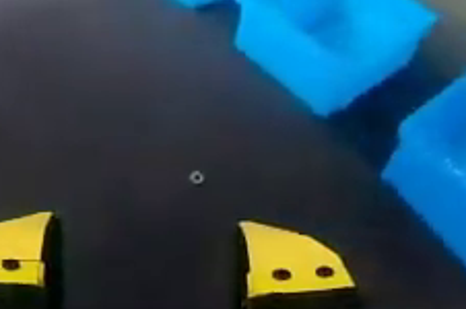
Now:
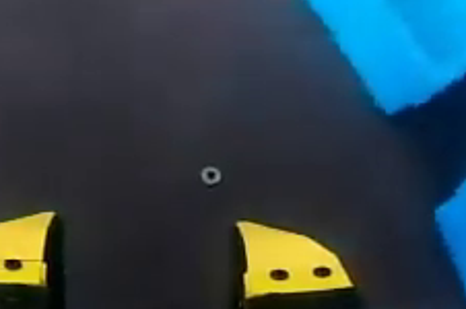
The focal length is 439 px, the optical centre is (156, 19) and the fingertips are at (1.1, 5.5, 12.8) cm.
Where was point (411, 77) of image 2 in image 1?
[333, 82]
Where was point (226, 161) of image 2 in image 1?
[204, 169]
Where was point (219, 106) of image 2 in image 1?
[188, 134]
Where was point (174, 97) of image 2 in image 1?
[151, 134]
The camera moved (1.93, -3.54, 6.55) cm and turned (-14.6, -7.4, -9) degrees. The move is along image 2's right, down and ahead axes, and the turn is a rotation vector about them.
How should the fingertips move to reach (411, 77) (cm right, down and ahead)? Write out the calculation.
In image 1: (333, 82)
Lens distortion: significant, but it mostly cancels in the depth
Corrected for the turn = (333, 82) rotated by (14.6, 7.4, 9) degrees = (396, 3)
Shift in y = 3 - 77 = -74 px
Pixels from centre = 3 - 19 = -16 px
Depth = (focal length · move down - pixels from centre · move ahead) / shift = (439 · (-3.54) - (-16) · 6.55) / (-74) = (-1554.06 - (-104.8)) / (-74) = -1449.26 / (-74) = 19.6 cm
Right of the camera ≈ 13.1 cm
Down from the camera ≈ 3.0 cm
From the fingertips = (right, down, depth) - fingertips = (13.1, 3.0, 19.6) - (1.1, 5.5, 12.8) = (12.0, -2.5, 6.8) cm
If I closed now, would that point be between the fingertips? no
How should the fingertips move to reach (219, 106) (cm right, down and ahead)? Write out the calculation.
In image 1: (188, 134)
Lens distortion: small
Corrected for the turn = (188, 134) rotated by (14.6, 7.4, 9) degrees = (234, 29)
Shift in y = 29 - 106 = -77 px
Pixels from centre = 29 - 19 = 10 px
Depth = (focal length · move down - pixels from centre · move ahead) / shift = (439 · (-3.54) - 10 · 6.55) / (-77) = (-1554.06 - 65.5) / (-77) = -1619.56 / (-77) = 21.0 cm
Right of the camera ≈ 3.1 cm
Down from the camera ≈ 4.3 cm
From the fingertips = (right, down, depth) - fingertips = (3.1, 4.3, 21.0) - (1.1, 5.5, 12.8) = (2.0, -1.2, 8.2) cm
If I closed now, would that point be between the fingertips? no
